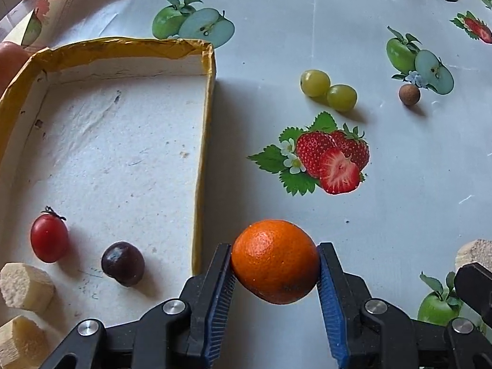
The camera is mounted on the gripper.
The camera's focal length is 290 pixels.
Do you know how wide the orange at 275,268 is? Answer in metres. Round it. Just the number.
0.04

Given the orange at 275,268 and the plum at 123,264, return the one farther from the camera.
plum

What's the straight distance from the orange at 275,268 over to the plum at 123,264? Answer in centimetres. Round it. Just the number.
11

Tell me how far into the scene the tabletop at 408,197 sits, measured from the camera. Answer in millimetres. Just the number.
217

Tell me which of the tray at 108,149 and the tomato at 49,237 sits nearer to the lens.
tomato

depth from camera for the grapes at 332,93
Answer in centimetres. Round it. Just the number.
24

